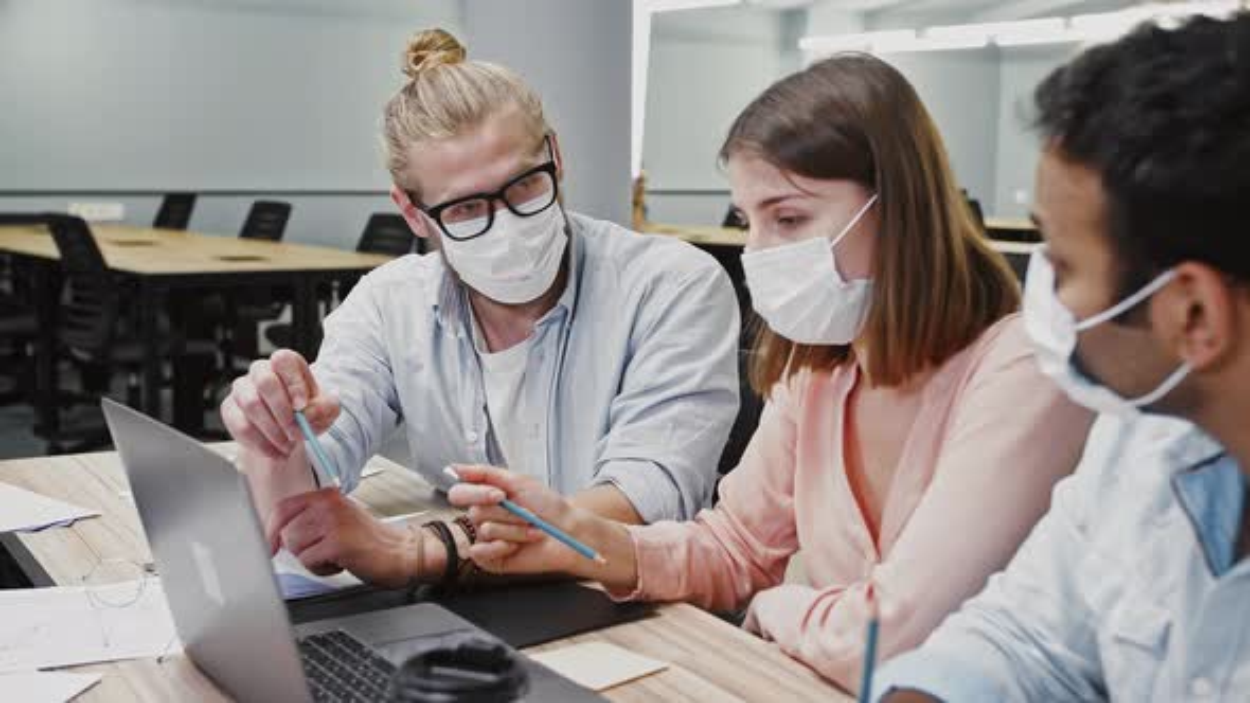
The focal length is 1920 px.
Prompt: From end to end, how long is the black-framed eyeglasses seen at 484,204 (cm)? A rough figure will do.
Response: 14 cm.

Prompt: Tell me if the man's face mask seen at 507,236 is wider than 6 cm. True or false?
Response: True.

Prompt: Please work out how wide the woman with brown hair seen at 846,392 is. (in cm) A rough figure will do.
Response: 50 cm.

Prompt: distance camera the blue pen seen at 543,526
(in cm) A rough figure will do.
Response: 159 cm.

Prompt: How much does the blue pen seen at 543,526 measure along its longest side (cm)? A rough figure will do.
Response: 15 cm.

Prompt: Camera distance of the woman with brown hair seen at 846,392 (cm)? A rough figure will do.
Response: 182 cm.

